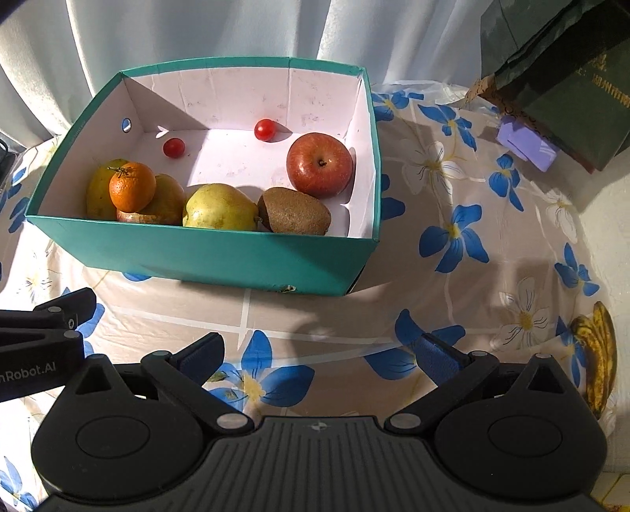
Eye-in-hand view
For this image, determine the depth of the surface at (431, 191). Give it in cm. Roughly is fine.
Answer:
33cm
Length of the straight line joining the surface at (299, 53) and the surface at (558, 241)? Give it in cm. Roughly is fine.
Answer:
47cm
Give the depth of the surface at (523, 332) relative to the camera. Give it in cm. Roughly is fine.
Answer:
27cm
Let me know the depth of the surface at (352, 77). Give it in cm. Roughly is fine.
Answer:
26cm
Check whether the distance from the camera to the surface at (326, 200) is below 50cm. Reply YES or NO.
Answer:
YES
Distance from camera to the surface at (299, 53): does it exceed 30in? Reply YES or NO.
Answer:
NO
